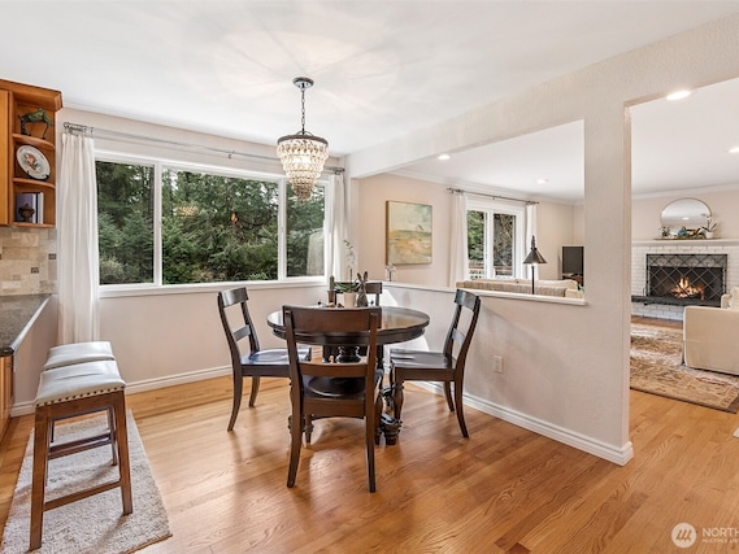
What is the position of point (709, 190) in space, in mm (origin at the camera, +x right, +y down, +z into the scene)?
(5787, -1479, 6617)

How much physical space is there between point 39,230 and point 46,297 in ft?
1.92

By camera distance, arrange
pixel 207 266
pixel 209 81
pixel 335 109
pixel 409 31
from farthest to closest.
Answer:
pixel 207 266, pixel 335 109, pixel 209 81, pixel 409 31

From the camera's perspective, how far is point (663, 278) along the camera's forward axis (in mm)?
7270

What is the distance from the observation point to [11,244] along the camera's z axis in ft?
9.72

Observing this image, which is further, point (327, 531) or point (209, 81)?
point (209, 81)

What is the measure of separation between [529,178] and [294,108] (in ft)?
13.6

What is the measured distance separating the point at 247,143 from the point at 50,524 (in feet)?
11.0

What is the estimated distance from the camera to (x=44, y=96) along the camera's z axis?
2.85m

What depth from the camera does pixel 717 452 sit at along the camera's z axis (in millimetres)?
2401

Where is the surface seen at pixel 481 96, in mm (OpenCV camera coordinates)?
(822, -1328, 2888)

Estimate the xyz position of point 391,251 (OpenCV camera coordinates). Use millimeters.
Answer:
(292, -342, 5195)

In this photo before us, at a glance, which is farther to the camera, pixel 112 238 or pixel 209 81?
pixel 112 238

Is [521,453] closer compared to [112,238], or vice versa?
[521,453]

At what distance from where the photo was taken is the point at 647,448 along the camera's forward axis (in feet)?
8.09

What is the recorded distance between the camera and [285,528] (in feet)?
5.81

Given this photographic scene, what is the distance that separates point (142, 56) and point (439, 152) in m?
2.25

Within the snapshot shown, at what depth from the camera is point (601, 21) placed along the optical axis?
6.43 ft

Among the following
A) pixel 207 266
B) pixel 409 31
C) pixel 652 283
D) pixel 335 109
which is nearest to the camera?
pixel 409 31

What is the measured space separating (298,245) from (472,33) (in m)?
2.95

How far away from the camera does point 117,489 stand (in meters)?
2.08

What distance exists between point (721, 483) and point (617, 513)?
73 centimetres

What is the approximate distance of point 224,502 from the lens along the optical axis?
196cm
